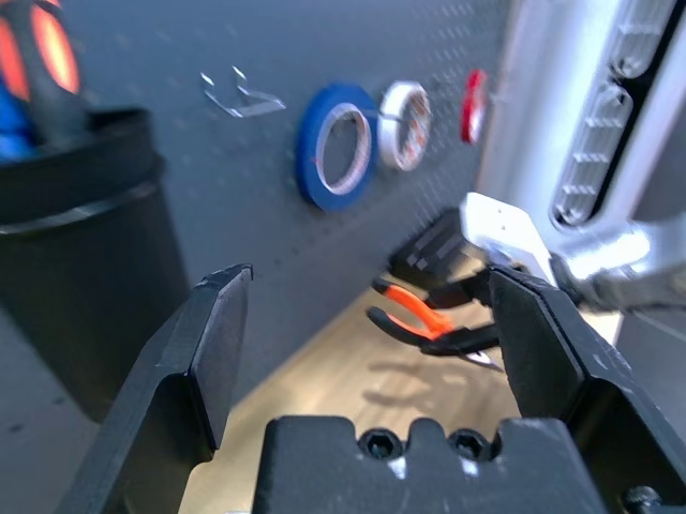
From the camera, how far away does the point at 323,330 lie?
0.510m

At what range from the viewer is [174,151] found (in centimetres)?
26.8

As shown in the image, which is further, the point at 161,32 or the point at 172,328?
the point at 161,32

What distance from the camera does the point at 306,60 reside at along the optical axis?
1.094 feet

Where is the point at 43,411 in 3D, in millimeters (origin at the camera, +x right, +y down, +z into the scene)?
(-183, 96, 260)

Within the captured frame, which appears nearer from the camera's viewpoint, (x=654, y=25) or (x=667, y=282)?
(x=667, y=282)

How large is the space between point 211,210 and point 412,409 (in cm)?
27.4

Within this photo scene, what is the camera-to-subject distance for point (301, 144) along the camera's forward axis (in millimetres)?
353

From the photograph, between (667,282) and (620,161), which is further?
(620,161)

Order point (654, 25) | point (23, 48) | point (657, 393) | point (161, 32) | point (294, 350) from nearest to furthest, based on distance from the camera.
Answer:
point (23, 48)
point (161, 32)
point (294, 350)
point (654, 25)
point (657, 393)

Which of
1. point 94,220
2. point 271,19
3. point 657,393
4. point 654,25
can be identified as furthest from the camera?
point 657,393

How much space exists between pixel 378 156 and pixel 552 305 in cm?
39.9

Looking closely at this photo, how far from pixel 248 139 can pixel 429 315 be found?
0.755 feet

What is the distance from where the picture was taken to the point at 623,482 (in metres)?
0.071

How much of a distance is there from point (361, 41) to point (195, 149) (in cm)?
19.7

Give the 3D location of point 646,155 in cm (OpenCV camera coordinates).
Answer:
(59.7, -19.6, 81.2)

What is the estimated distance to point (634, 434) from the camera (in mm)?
70

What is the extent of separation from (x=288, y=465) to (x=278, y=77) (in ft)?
1.017

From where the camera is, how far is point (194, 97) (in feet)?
0.872

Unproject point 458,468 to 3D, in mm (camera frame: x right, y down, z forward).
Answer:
(15, 28, 55)

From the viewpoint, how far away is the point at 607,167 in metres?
0.851

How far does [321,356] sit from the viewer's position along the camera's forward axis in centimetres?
47.9

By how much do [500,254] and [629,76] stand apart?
711 mm
